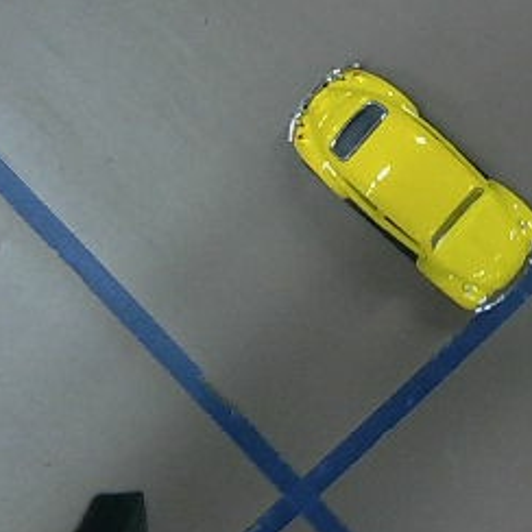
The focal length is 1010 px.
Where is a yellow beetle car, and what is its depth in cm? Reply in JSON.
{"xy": [472, 234], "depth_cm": 38.6}
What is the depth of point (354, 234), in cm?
41.6
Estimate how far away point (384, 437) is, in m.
0.42
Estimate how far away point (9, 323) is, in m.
0.40
